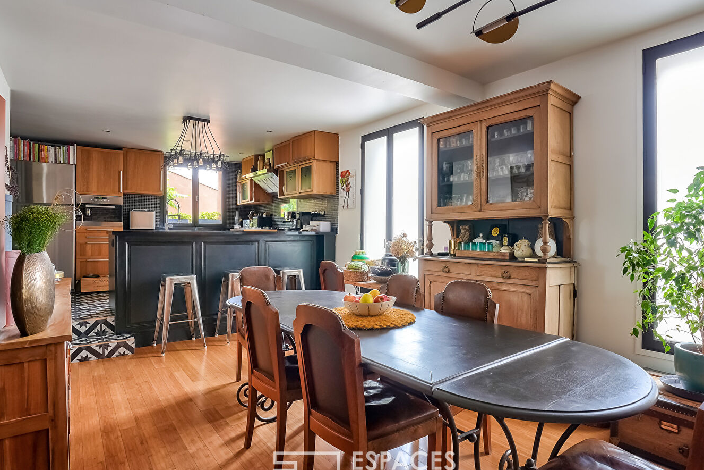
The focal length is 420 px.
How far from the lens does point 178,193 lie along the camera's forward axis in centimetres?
837

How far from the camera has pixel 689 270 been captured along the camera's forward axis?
2.12 metres

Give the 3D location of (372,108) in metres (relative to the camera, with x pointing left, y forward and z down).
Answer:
(-0.26, 4.87, -1.48)

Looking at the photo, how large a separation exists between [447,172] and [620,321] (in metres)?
1.88

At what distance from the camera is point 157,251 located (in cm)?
471

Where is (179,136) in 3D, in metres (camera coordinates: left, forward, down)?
(2.62, 6.53, -1.49)

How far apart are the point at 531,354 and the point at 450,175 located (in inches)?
96.0

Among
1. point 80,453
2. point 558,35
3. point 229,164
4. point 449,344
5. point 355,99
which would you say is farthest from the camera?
point 229,164

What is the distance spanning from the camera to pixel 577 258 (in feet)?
10.6

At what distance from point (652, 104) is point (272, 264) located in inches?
174

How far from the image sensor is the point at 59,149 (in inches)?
267

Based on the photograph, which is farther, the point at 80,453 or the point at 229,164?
the point at 229,164

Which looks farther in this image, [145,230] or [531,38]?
[145,230]

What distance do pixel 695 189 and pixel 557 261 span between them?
1120 millimetres

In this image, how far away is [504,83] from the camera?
12.7 ft

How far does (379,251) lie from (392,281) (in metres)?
2.42

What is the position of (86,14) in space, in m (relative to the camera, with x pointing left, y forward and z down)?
(1.76, 2.89, -1.46)

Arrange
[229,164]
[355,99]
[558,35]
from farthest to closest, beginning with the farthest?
[229,164], [355,99], [558,35]

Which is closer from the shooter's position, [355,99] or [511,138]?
[511,138]

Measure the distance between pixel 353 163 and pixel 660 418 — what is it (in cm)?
452

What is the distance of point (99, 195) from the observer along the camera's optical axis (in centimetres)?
715

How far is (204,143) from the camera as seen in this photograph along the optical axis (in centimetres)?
697

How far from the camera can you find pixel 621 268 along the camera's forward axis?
2941 mm
